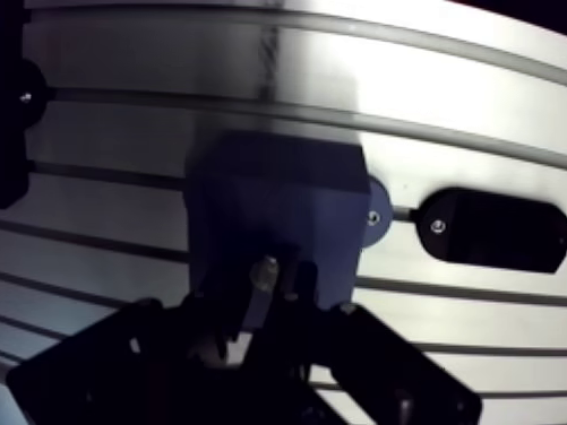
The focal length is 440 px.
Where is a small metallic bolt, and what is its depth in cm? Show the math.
Location: (265, 270)
Endpoints: (260, 289), (269, 255)
Size in the image = sqrt((269 - 260)**2 + (289 - 255)**2) = 35 px
Actual size ~ 1.4 cm
Depth = focal length * actual size / size in the image = 440 * 1.4 / 35 = 17.6 cm
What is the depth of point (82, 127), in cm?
22.4
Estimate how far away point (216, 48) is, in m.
0.21
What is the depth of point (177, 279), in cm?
27.1
